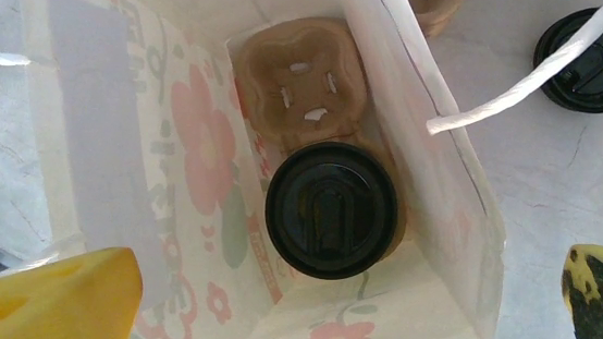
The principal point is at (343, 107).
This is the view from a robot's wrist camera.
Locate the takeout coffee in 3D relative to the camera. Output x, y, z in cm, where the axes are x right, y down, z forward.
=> -0.8, 6.5, 27.3
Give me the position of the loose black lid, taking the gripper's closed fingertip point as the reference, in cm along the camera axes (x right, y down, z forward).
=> 22.2, -7.6, 28.5
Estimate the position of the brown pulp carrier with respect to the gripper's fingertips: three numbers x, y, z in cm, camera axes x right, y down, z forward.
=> -4.4, -6.2, 32.3
